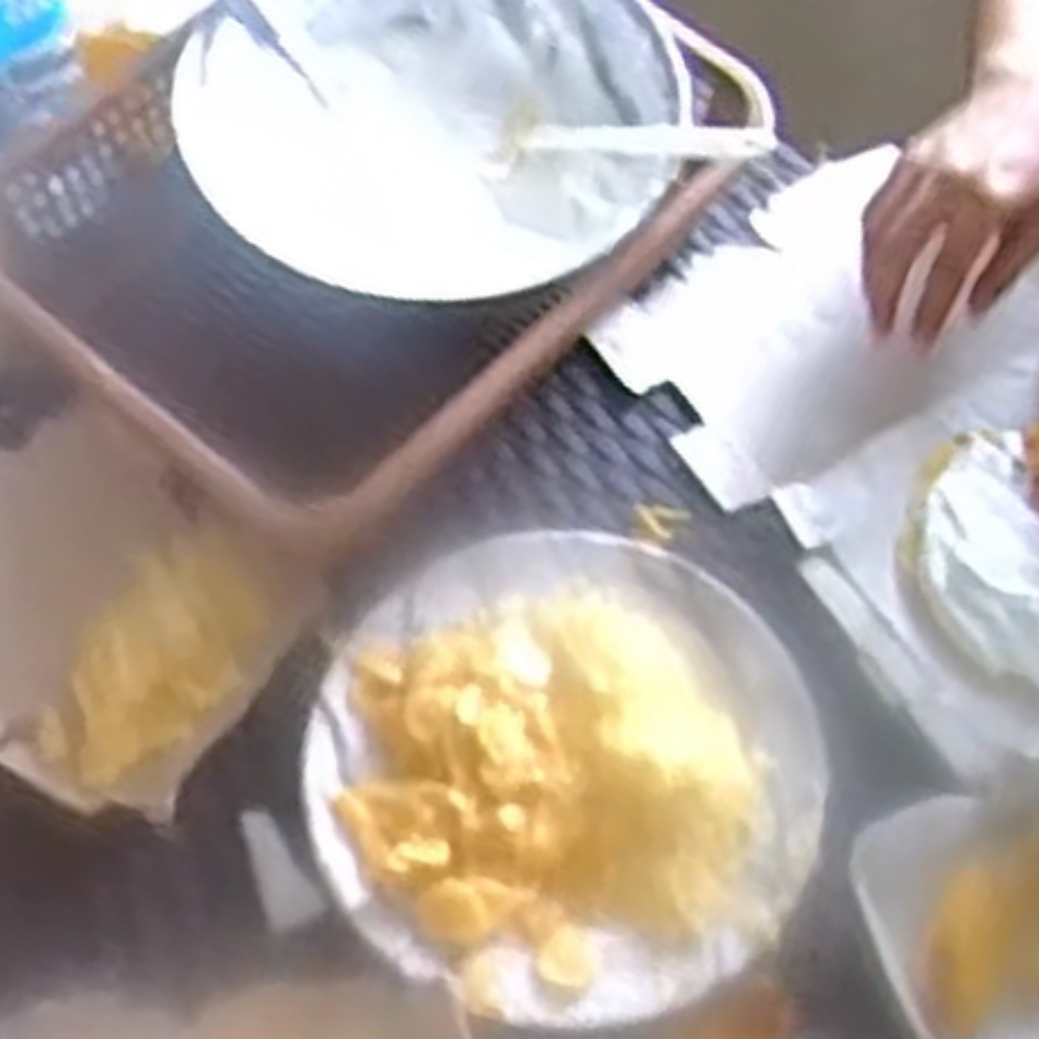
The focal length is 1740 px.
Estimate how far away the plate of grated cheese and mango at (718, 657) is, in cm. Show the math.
Edge pixels: (301, 780), (829, 780)
Real span ≈ 24.8 cm
Span in pixels = 829 − 301 = 528 px
Distance from the camera = focal length × real span / span in pixels = 1740 × 24.8 / 528 = 81.7 cm
